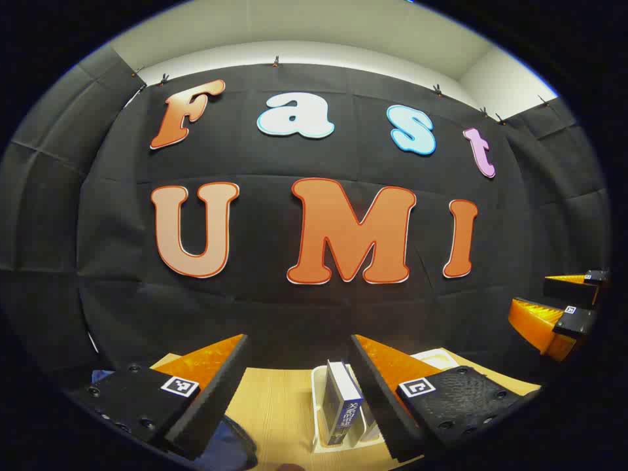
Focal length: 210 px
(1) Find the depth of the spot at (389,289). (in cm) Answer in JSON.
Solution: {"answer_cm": 58.9}
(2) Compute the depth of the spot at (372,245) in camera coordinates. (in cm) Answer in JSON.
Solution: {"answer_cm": 57.0}
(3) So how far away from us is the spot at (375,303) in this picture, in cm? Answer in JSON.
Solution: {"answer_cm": 58.7}
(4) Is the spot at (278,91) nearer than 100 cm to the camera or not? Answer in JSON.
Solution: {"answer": true}
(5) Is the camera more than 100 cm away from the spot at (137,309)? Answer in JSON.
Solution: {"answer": false}
